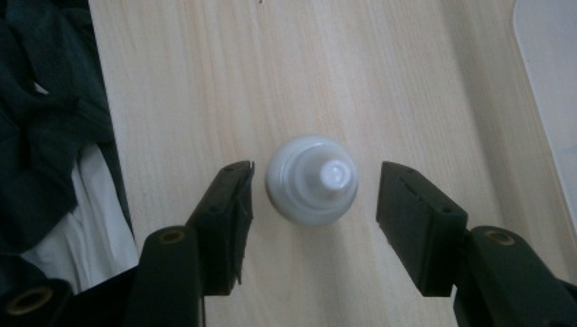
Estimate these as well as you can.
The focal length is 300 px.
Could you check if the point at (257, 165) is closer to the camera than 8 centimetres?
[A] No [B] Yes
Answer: A
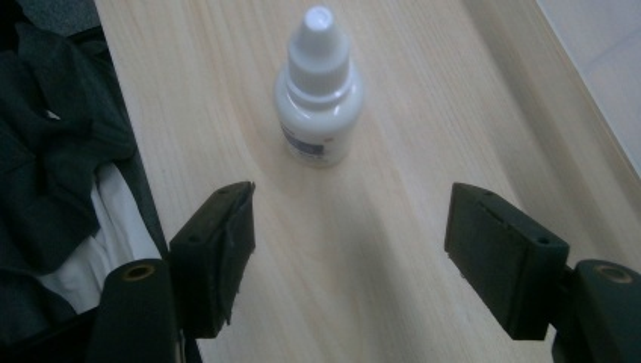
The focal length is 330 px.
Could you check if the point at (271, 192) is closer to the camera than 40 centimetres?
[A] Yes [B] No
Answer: A
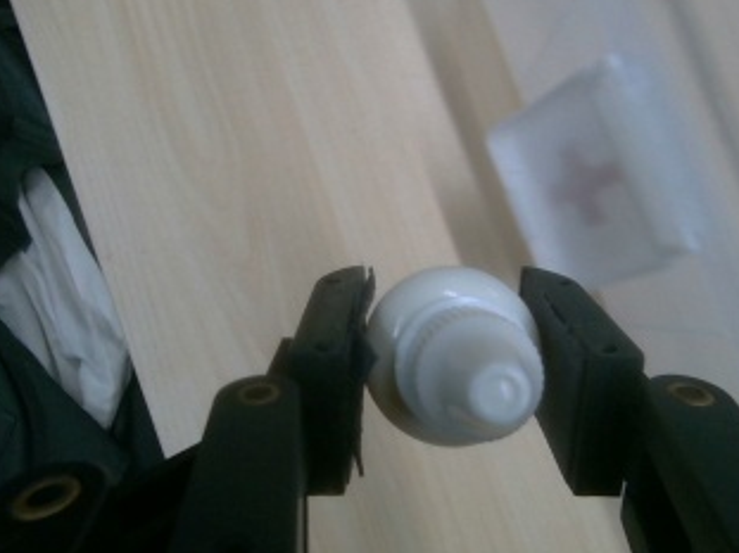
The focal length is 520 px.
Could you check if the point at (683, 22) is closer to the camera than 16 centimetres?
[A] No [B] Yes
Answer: A
